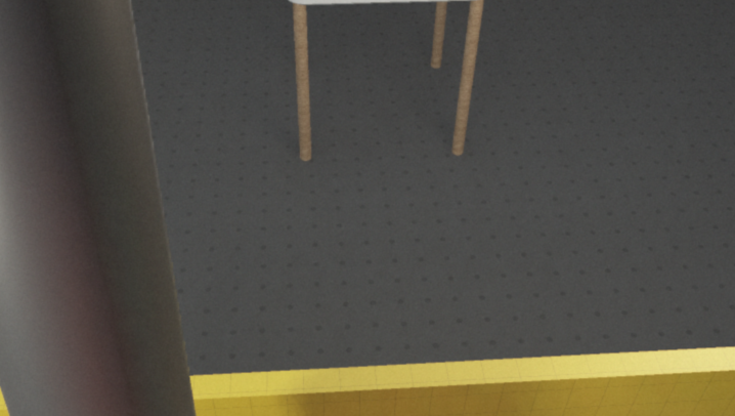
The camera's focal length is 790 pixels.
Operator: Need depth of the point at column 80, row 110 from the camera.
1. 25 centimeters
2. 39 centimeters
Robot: 1. 25 centimeters
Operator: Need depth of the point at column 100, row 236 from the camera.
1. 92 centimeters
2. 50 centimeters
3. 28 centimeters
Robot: 3. 28 centimeters
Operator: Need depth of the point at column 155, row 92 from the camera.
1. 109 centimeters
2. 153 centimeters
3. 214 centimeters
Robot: 3. 214 centimeters
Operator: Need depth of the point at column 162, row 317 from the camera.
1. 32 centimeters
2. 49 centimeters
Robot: 1. 32 centimeters
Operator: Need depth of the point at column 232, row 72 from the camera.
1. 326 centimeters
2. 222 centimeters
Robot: 2. 222 centimeters
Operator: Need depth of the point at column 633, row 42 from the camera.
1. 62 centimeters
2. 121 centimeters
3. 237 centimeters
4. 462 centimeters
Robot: 3. 237 centimeters
